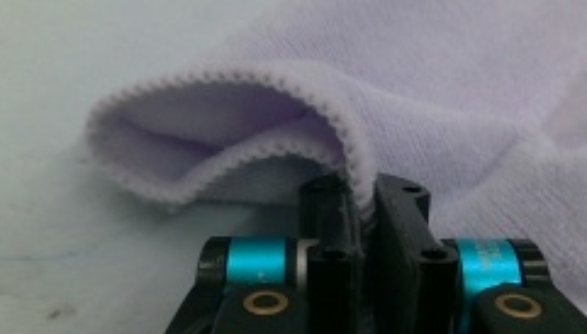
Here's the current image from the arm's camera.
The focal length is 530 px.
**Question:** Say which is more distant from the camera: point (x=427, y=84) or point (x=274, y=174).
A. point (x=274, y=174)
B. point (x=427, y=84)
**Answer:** B

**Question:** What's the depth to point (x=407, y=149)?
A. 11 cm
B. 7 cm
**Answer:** A

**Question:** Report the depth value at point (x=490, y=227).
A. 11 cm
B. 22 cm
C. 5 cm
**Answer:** A

